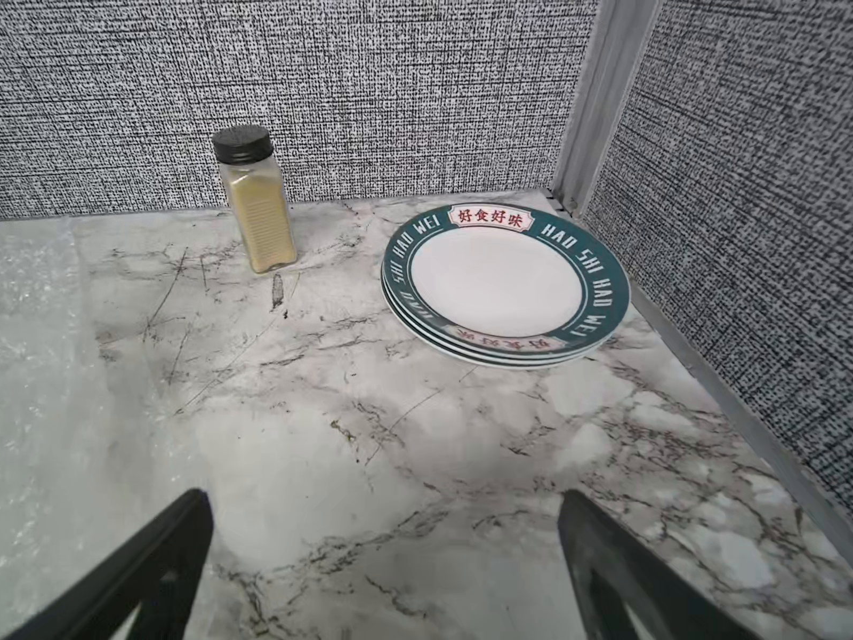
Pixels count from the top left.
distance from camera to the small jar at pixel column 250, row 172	27.4 cm
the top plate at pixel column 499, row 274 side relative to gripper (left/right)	right
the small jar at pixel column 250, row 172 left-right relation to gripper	left
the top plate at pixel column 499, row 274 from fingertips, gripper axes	right 9.8 cm / down 2.5 cm / forward 23.3 cm
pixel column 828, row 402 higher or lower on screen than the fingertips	higher
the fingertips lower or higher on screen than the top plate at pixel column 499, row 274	lower
